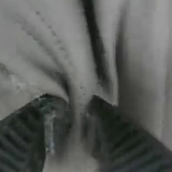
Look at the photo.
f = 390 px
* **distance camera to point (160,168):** 0.098 metres.
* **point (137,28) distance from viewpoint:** 0.125 metres.
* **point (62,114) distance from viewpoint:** 0.127 metres.
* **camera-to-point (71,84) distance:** 0.133 metres.
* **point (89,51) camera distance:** 0.129 metres.
